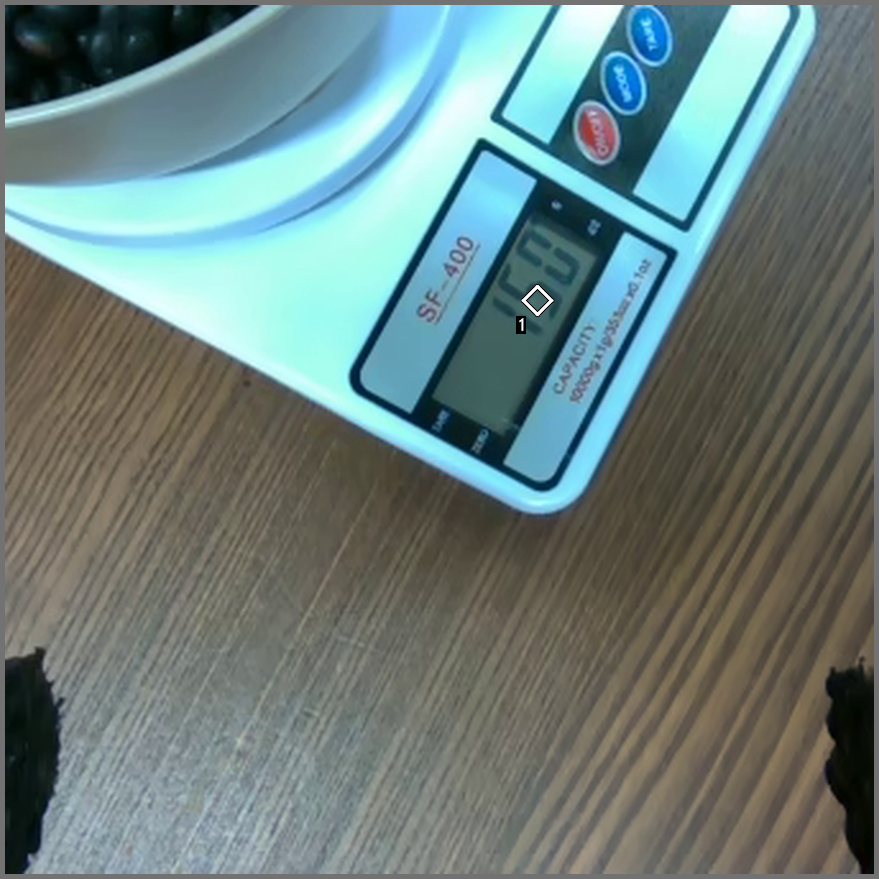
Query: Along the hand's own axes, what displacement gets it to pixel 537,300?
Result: 0.019 m to the right, 0.009 m up, 0.122 m forward.
